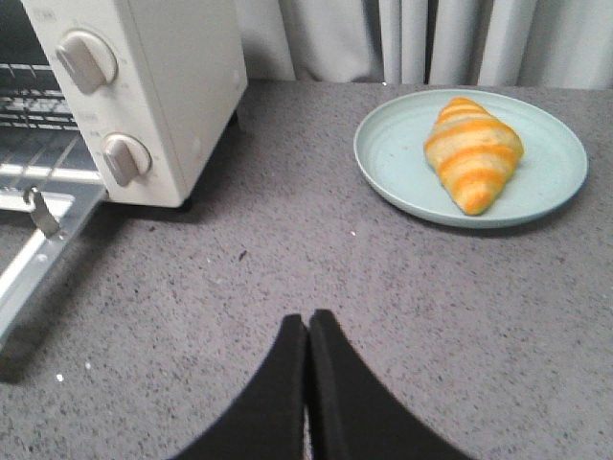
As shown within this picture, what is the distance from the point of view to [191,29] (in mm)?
376

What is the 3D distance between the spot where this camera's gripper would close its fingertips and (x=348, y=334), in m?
0.217

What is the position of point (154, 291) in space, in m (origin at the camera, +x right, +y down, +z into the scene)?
(-0.120, 0.055, 0.363)

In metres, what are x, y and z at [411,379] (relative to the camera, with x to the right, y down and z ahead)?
(0.064, 0.101, 0.301)

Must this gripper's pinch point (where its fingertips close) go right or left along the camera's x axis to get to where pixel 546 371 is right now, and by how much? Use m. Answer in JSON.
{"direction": "right", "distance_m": 0.149}

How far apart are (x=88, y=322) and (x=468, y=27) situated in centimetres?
49.2

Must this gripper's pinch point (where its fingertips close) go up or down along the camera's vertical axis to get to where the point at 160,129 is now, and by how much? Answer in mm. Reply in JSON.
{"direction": "up", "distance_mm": 97}

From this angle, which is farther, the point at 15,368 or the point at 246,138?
the point at 246,138

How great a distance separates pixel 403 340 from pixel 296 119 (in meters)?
0.301

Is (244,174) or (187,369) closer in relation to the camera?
(187,369)

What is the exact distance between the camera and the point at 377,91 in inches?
22.33

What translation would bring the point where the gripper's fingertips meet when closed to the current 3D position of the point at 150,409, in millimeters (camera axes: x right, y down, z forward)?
(-100, 86, 178)

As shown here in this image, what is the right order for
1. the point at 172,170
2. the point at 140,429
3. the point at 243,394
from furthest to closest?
the point at 172,170, the point at 140,429, the point at 243,394

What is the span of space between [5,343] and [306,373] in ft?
1.097

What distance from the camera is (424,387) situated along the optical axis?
29.6 cm

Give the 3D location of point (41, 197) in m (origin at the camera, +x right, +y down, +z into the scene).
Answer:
(-0.203, -0.017, 0.357)

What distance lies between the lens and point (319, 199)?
0.432m

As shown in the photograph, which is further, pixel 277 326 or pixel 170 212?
pixel 170 212

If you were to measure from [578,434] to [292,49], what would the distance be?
20.37 inches

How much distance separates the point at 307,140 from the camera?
50.3cm

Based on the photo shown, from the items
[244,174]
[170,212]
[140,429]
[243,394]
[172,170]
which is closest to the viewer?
[243,394]

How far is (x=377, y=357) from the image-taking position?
31.3cm

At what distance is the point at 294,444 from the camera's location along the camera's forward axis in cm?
6.3

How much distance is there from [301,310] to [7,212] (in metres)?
0.301

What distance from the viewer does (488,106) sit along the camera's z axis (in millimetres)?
496

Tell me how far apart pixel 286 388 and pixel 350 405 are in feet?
0.039

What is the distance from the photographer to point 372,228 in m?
0.401
